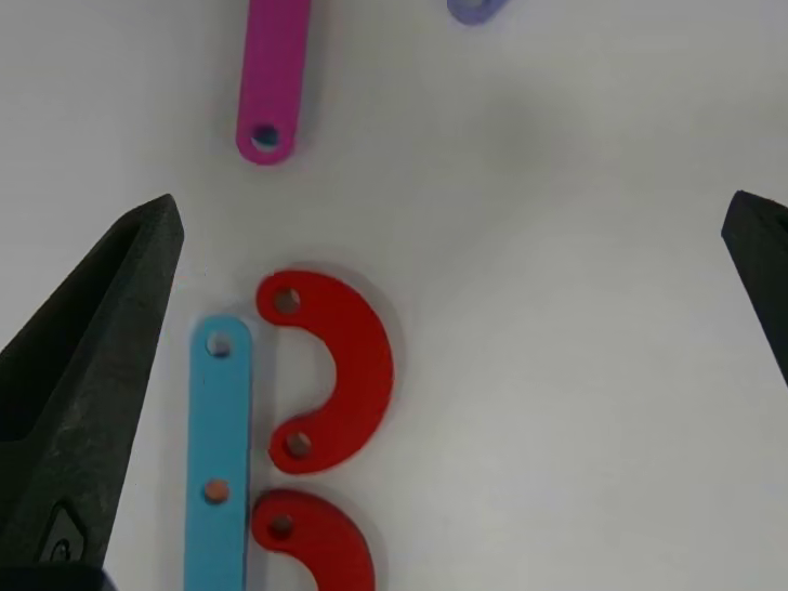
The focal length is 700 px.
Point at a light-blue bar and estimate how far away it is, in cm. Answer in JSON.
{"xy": [218, 467], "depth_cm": 23.5}
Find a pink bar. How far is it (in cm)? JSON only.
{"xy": [281, 2], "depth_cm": 23.0}
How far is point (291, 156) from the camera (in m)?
0.246
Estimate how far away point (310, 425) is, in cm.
24.1
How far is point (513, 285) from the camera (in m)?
0.251
